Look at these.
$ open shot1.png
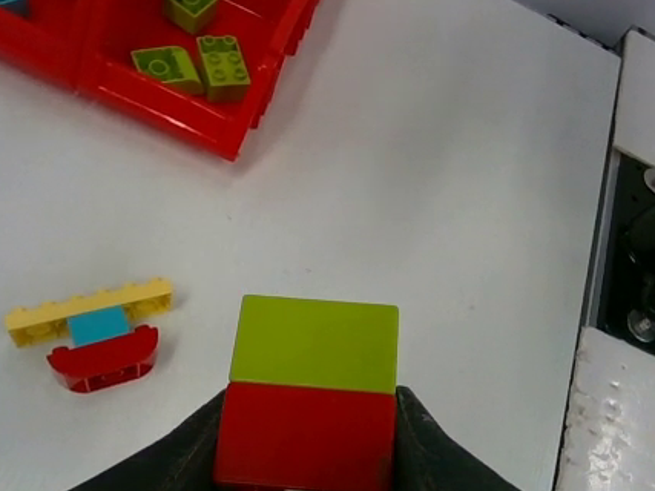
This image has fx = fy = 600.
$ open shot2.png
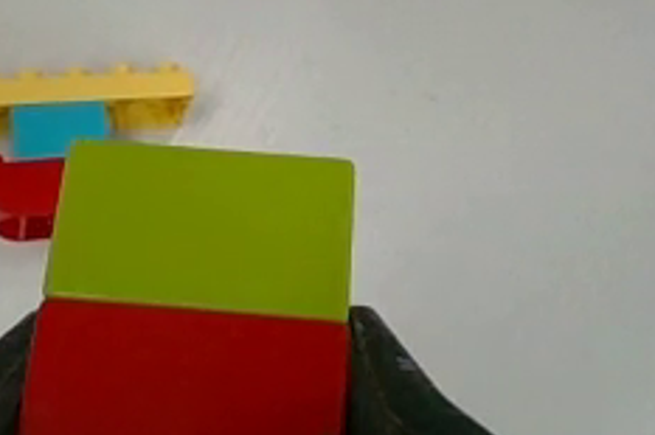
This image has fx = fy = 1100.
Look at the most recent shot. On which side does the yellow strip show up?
left
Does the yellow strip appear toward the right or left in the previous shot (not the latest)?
left
